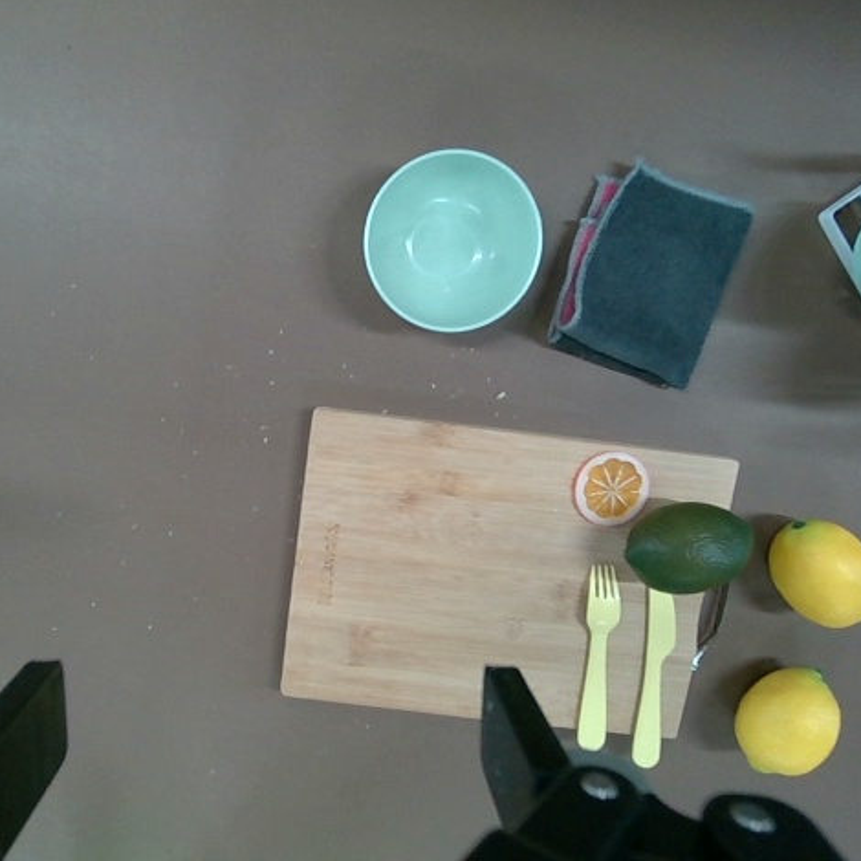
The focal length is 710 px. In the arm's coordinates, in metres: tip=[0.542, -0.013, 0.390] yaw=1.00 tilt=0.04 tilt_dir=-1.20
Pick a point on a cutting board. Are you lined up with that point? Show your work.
Cutting board: pixel (446, 554)
Where the gripper would land: (318, 430)
Gap right in the picture ≈ 0.097 m
Gap up in the picture ≈ -0.098 m
Picture right, in the arm's axes = (cos(yaw), sin(yaw)) = (cos(1.00), sin(1.00)) = (0.540, 0.841)
Picture up, in the arm's axes = (-sin(yaw), cos(yaw)) = (-0.841, 0.540)
Move = gap right × picture right + gap up × picture up = 0.097 × (0.540, 0.841) + (-0.098) × (-0.841, 0.540) = (0.135, 0.029) m
Goal = tip + move = (0.542, -0.013) + (0.135, 0.029) = (0.677, 0.016) m
Length of the move = √(0.135² + 0.029²) = 0.138 m
Lined up (within 0.02 m)? 0.138 ≥ 0.02, so no
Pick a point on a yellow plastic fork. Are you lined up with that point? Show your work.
Yellow plastic fork: pixel (601, 587)
Where the gripper would land: (318, 430)
Gap right in the picture ≈ 0.216 m
Gap up in the picture ≈ -0.122 m
Picture right, in the arm's axes = (cos(yaw), sin(yaw)) = (cos(1.00), sin(1.00)) = (0.540, 0.841)
Picture up, in the arm's axes = (-sin(yaw), cos(yaw)) = (-0.841, 0.540)
Move = gap right × picture right + gap up × picture up = 0.216 × (0.540, 0.841) + (-0.122) × (-0.841, 0.540) = (0.219, 0.116) m
Goal = tip + move = (0.542, -0.013) + (0.219, 0.116) = (0.761, 0.103) m
Length of the move = √(0.219² + 0.116²) = 0.248 m
Lined up (within 0.02 m)? 0.248 ≥ 0.02, so no
